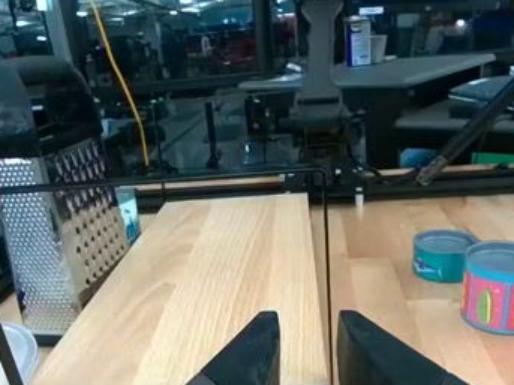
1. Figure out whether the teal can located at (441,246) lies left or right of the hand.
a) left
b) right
b) right
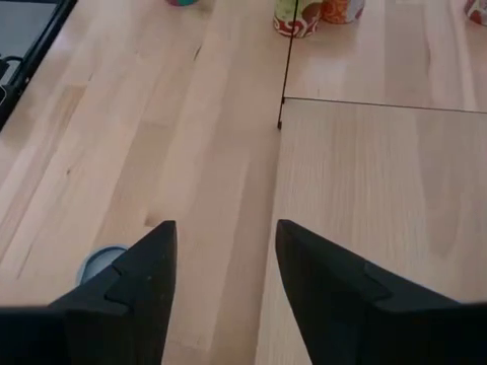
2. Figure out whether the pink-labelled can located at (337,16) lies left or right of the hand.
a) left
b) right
b) right
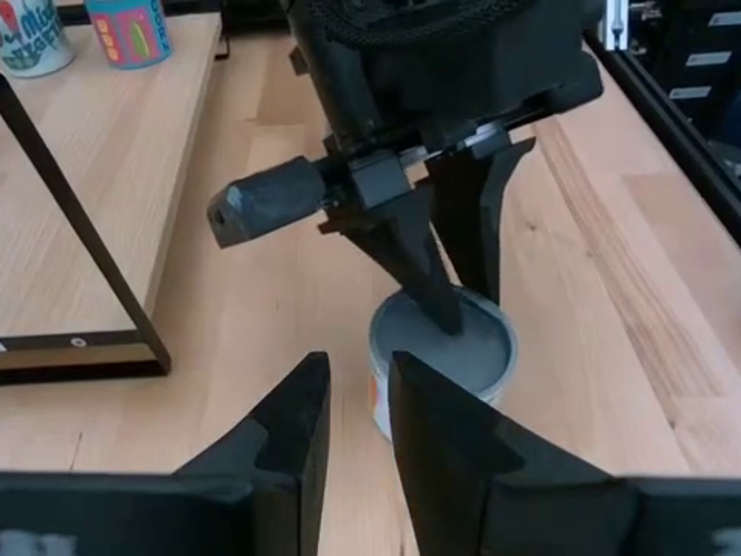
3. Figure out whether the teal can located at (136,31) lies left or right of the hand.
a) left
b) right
a) left
